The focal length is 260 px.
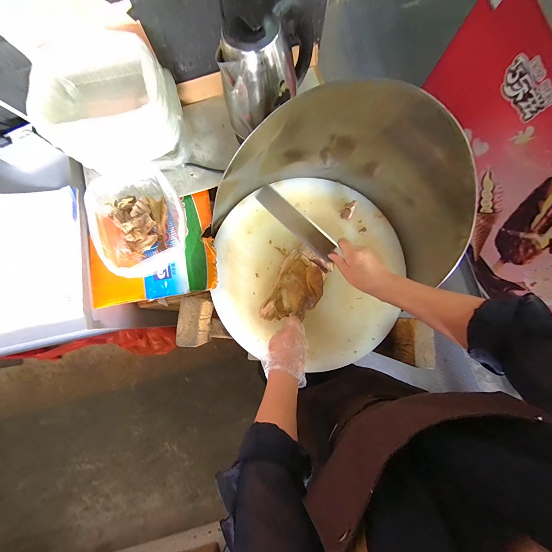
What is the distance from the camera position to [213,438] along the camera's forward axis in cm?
125.3

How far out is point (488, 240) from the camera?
123.7 centimetres

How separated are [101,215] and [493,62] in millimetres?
1489

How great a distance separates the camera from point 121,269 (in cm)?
53.4

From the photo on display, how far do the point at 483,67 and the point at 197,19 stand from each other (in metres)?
1.190

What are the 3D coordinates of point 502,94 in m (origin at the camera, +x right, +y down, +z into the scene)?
(0.899, -0.721, 1.022)

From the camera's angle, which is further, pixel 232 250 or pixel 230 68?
pixel 232 250

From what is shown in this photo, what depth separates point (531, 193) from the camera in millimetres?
1020

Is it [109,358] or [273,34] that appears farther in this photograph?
[109,358]

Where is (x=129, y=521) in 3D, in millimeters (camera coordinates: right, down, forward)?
(-655, 1100, 1149)

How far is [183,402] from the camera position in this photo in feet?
4.172

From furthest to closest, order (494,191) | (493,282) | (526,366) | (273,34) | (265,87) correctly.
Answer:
(493,282) > (494,191) > (265,87) > (273,34) > (526,366)

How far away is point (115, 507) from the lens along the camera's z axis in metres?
1.142

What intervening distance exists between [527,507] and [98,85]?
855 mm

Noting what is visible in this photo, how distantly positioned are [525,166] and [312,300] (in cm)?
109.9

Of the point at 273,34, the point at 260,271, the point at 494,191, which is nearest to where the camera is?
the point at 273,34

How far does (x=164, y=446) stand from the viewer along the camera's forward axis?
1225 millimetres

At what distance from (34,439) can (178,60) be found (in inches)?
68.39

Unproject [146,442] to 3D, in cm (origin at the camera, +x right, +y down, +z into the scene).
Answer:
(-61.3, 78.8, 121.5)

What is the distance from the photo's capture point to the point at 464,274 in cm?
146.5

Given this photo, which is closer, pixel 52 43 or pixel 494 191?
pixel 52 43

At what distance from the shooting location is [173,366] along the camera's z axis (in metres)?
1.288

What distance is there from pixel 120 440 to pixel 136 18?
1.554m
